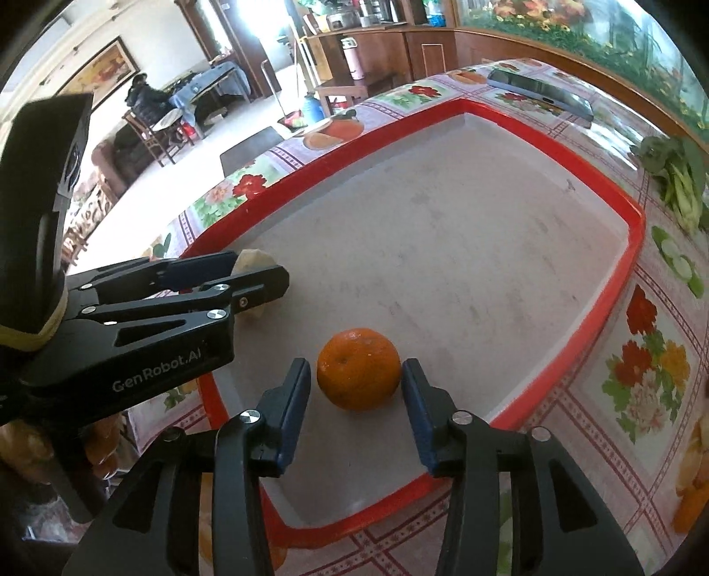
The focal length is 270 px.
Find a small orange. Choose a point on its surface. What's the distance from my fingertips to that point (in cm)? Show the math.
Where the fingertips would meet: at (354, 370), depth ≈ 12.9 cm
Small orange: at (358, 364), depth ≈ 9.8 cm
Forward = object depth - fingertip depth = 9.8 - 12.9 = -3.1 cm
Right of the fingertips ≈ 0.1 cm
Down from the fingertips ≈ -1.1 cm
Total distance = sqrt(forward^2 + right^2 + down^2) = sqrt((-3.1)^2 + 0.1^2 + (-1.1)^2) = 3.3 cm
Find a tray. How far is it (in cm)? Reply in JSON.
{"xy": [451, 231], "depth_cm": 16.1}
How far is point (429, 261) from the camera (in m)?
0.155
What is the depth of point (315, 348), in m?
0.146
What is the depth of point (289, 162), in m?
0.236
